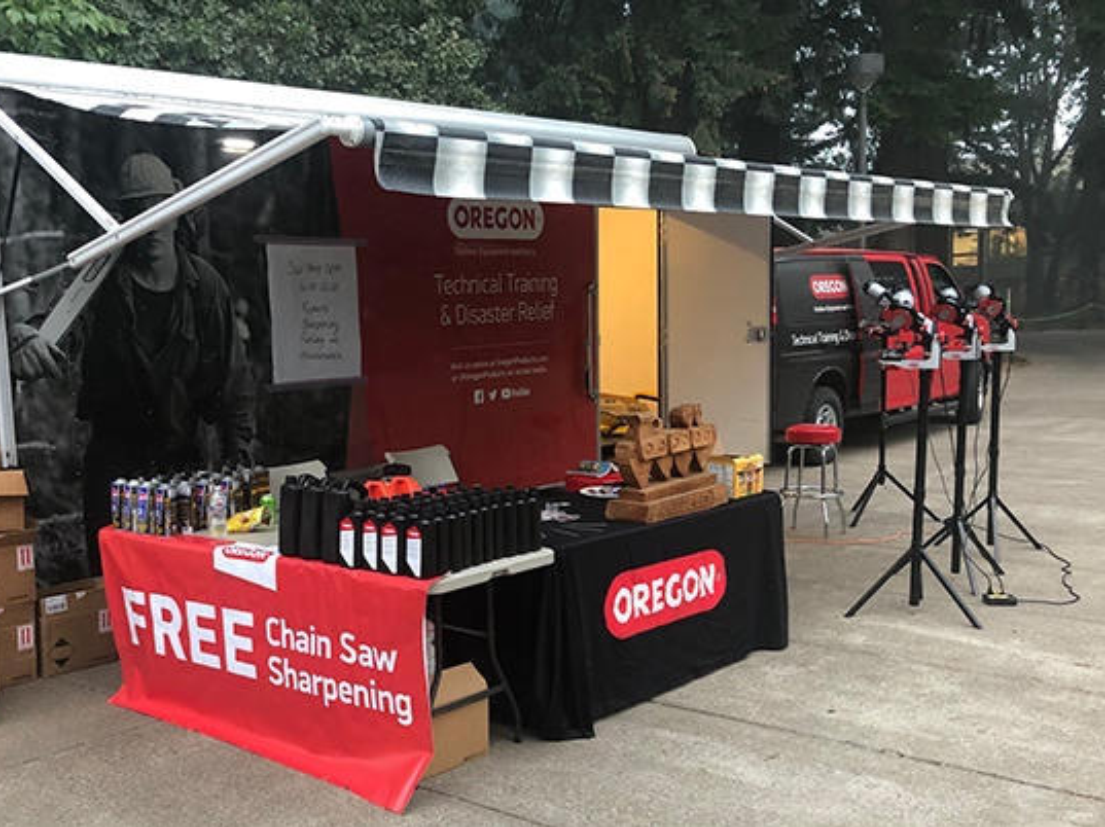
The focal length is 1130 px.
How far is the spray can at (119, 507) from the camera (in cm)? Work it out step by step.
Edge pixels: (121, 478), (119, 529)
Real span ≈ 22.6 cm
Span in pixels = √((121 − 119)² + (529 − 478)²) = 51 px
Distance = focal length × real span / span in pixels = 1130 × 22.6 / 51 = 500.7 cm
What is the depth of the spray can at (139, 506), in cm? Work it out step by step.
Edge pixels: (143, 478), (139, 533)
Real span ≈ 23.6 cm
Span in pixels = √((143 − 139)² + (533 − 478)²) = 55 px
Distance = focal length × real span / span in pixels = 1130 × 23.6 / 55 = 484.9 cm
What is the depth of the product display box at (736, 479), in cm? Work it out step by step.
Edge pixels: (708, 469), (764, 469)
Real span ≈ 26.4 cm
Span in pixels = 764 − 708 = 56 px
Distance = focal length × real span / span in pixels = 1130 × 26.4 / 56 = 532.7 cm
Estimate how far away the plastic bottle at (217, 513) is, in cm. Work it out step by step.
Edge pixels: (217, 485), (217, 536)
Real span ≈ 21.7 cm
Span in pixels = 536 − 485 = 51 px
Distance = focal length × real span / span in pixels = 1130 × 21.7 / 51 = 480.8 cm
